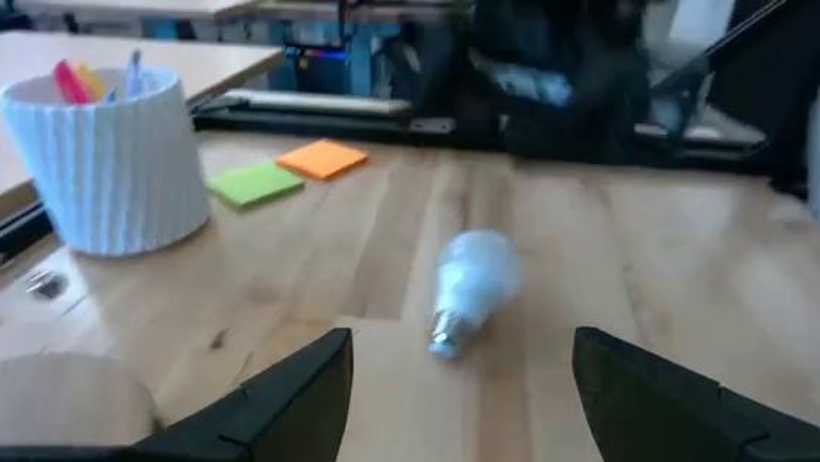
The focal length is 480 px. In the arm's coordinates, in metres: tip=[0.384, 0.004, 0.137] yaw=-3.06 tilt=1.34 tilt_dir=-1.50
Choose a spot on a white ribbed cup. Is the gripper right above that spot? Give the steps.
White ribbed cup: pixel (110, 155)
Going straight down, the gripper lands: below the picture
Gap right in the picture ~ -0.234 m
Gap up in the picture ~ 0.240 m
Picture right, in the arm's axes = (cos(yaw), sin(yaw)) = (cos(-3.06), sin(-3.06)) = (-0.997, -0.082)
Picture up, in the arm's axes = (-sin(yaw), cos(yaw)) = (0.082, -0.997)
Move = gap right * picture right + gap up * picture up = -0.234 * (-0.997, -0.082) + 0.240 * (0.082, -0.997) = (0.253, -0.220) m
New position = tip + move = (0.384, 0.004) + (0.253, -0.220) = (0.637, -0.216) m
Distance to move = sqrt(0.253**2 + (-0.220)**2) = 0.335 m
Lined up (within 0.02 m)? 0.335 >= 0.02, so no
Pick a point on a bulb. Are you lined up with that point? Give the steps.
Bulb: pixel (480, 265)
Going straight down, the gripper lands: below the picture
Gap right in the picture ~ 0.026 m
Gap up in the picture ~ 0.172 m
Picture right, in the arm's axes = (cos(yaw), sin(yaw)) = (cos(-3.06), sin(-3.06)) = (-0.997, -0.082)
Picture up, in the arm's axes = (-sin(yaw), cos(yaw)) = (0.082, -0.997)
Move = gap right * picture right + gap up * picture up = 0.026 * (-0.997, -0.082) + 0.172 * (0.082, -0.997) = (-0.012, -0.174) m
New position = tip + move = (0.384, 0.004) + (-0.012, -0.174) = (0.372, -0.170) m
Distance to move = sqrt((-0.012)**2 + (-0.174)**2) = 0.174 m
Lined up (within 0.02 m)? 0.174 >= 0.02, so no
